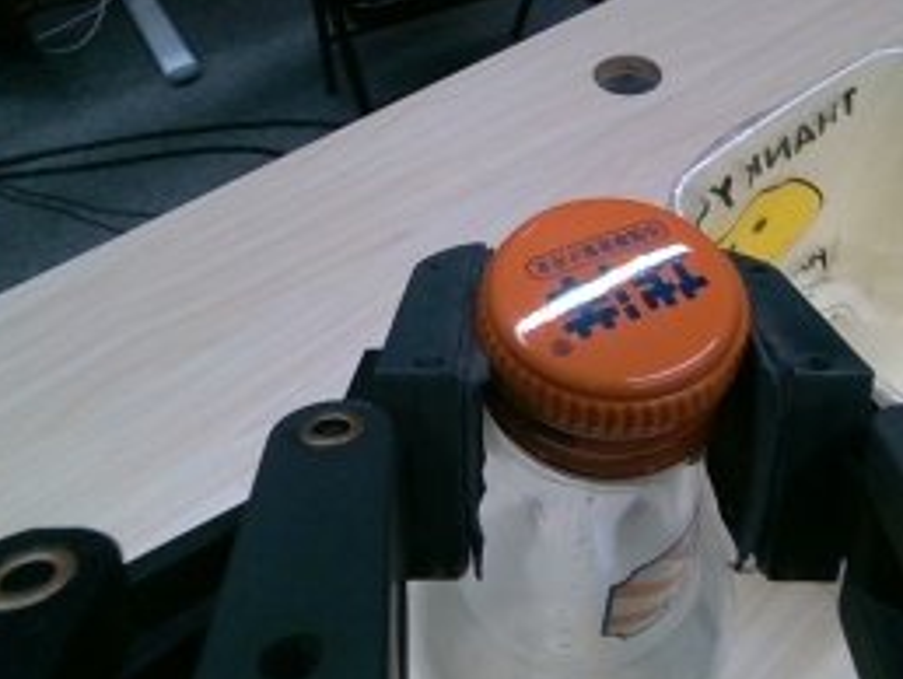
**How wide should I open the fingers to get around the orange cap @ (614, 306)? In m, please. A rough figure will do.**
0.03 meters

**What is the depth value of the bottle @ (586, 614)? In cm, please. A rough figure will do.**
10 centimeters

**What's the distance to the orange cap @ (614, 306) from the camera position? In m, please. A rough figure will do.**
0.08 meters

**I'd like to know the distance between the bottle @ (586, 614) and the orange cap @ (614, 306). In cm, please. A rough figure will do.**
4 centimeters

